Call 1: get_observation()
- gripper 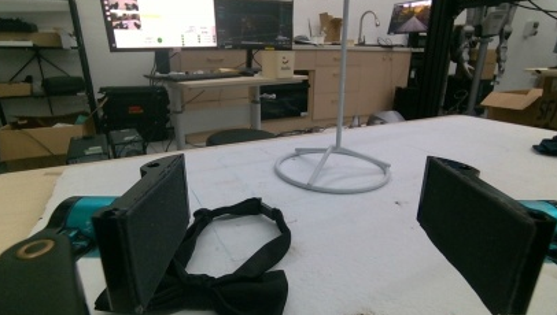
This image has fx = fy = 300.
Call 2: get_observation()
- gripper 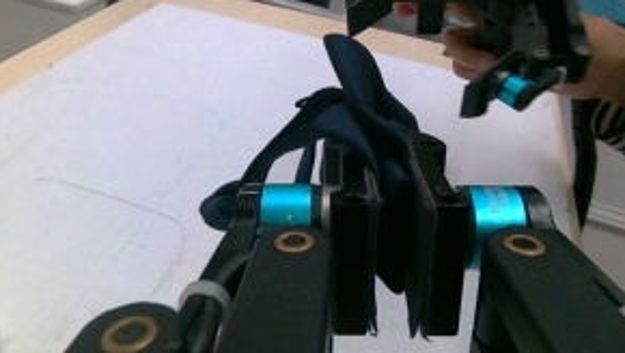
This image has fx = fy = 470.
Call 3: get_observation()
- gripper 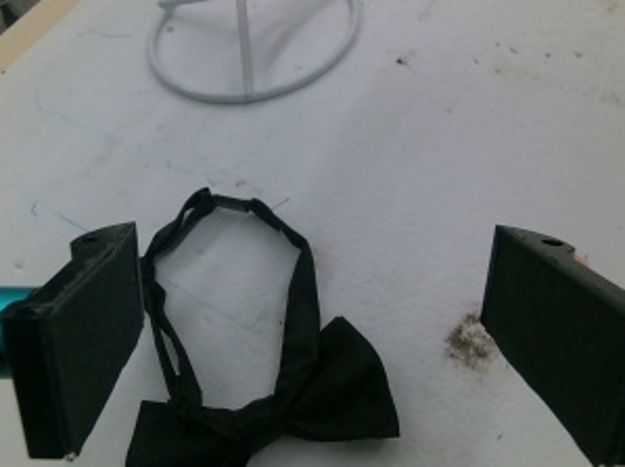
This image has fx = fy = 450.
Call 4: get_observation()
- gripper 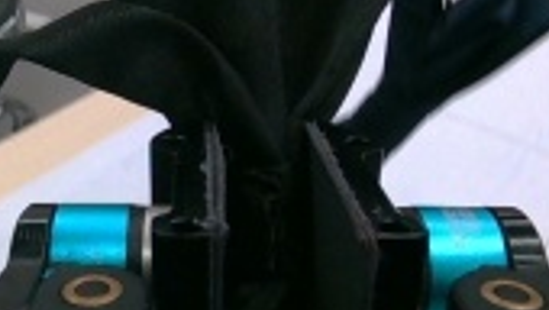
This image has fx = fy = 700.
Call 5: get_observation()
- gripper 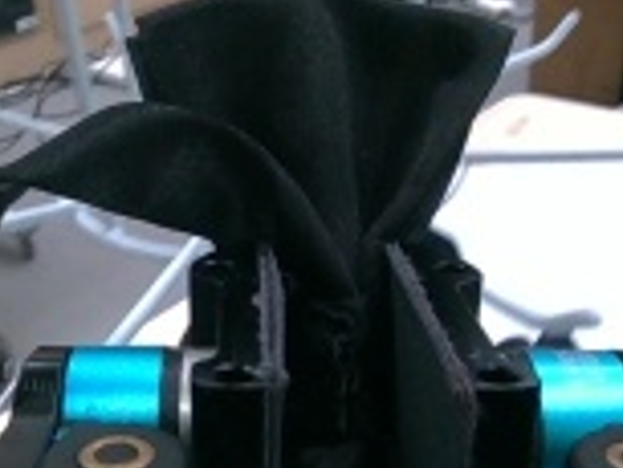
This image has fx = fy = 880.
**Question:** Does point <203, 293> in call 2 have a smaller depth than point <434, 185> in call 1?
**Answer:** Yes.

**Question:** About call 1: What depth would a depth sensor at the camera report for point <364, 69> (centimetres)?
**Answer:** 318.0 cm.

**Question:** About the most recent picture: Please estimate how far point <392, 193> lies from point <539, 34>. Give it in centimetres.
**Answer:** 247.7 cm.

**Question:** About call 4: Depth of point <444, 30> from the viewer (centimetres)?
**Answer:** 21.2 cm.

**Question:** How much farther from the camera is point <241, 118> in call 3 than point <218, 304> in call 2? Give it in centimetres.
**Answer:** 18.1 cm.

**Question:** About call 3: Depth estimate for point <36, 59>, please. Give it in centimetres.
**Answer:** 28.8 cm.

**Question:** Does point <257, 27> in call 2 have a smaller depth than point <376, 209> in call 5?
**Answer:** No.

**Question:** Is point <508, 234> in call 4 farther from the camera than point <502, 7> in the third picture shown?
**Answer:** No.

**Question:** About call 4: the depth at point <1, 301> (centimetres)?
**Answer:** 7.2 cm.

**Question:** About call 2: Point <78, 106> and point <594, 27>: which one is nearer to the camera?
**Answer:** Point <594, 27>.

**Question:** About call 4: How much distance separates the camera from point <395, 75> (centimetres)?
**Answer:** 22.2 cm.

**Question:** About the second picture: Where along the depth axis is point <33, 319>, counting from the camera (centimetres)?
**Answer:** 27.2 cm.

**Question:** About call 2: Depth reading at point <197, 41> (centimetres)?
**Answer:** 53.3 cm.

